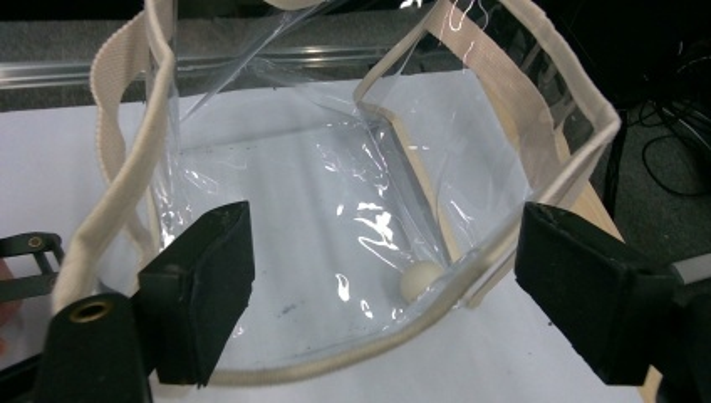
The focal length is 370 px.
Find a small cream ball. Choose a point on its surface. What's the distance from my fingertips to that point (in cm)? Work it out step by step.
Where the fingertips would meet: at (383, 222), depth ≈ 11.2 cm
Small cream ball: at (420, 279), depth ≈ 32.4 cm
Forward = object depth - fingertip depth = 32.4 - 11.2 = 21.2 cm
Right of the fingertips ≈ 4.9 cm
Down from the fingertips ≈ 6.3 cm
Straight-line distance = √(forward² + right² + down²) = √(21.2² + 4.9² + 6.3²) = 22.7 cm
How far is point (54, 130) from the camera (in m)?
0.321
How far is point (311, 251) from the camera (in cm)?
31.9
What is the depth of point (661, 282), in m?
0.063
